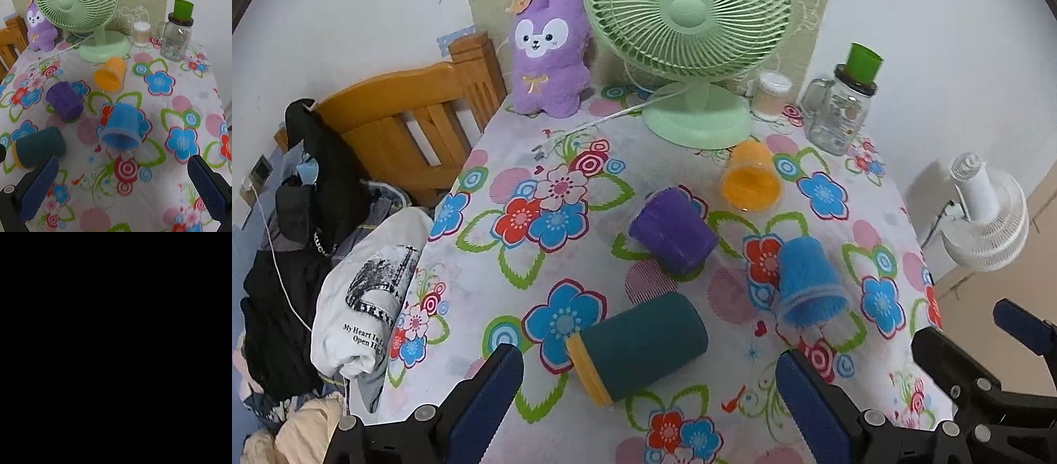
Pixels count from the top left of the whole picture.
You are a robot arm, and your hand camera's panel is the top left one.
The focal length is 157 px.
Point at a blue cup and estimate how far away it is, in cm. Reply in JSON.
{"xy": [121, 127], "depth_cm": 26.1}
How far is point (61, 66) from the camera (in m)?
0.46
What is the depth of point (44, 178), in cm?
8.6
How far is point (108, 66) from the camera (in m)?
0.34
